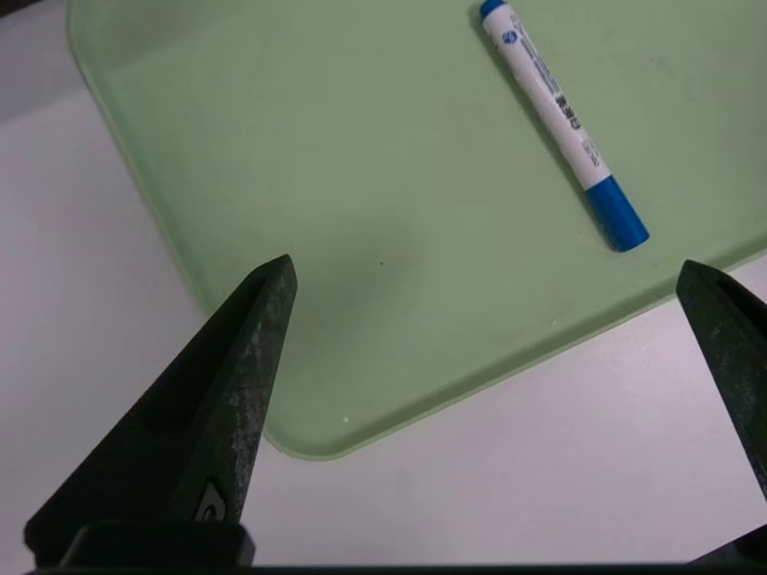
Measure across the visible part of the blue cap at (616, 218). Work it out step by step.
Real size: about 3.7 cm
Edge pixels: (596, 185), (635, 247)
Apparent size = sqrt((635 - 596)^2 + (247 - 185)^2) = 73 px
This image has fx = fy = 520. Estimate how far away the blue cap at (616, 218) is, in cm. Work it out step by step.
Depth = focal length * real size / apparent size = 520 * 3.7 / 73 = 26.4 cm
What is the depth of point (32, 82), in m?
0.262
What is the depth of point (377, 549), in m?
0.274
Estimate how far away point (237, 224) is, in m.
0.266
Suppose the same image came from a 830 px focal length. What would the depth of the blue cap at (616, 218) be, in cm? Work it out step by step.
Depth = focal length * real size / apparent size = 830 * 3.7 / 73 = 42.1 cm
